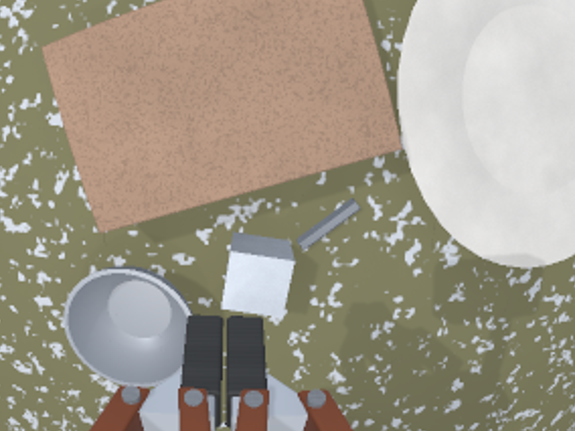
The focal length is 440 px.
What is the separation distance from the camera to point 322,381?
0.309 metres

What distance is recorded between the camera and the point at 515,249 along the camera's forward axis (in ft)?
0.915

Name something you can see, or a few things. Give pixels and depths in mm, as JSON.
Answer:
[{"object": "bowl", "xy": [128, 324], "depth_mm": 281}, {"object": "box", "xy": [223, 92], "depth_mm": 208}, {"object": "block", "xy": [258, 276], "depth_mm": 244}, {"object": "plate", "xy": [523, 100], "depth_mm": 263}]

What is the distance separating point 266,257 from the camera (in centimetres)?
24.2

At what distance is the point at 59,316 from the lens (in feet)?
0.921

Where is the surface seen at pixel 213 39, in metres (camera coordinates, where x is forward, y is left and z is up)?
(0.201, 0.035, 0.086)

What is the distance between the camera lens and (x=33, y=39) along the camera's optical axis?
230 mm

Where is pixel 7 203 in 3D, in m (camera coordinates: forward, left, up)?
(0.256, 0.190, 0.006)

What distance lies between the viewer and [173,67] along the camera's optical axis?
7.98 inches

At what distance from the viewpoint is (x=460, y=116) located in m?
0.261

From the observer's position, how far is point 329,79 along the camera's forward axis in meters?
0.211
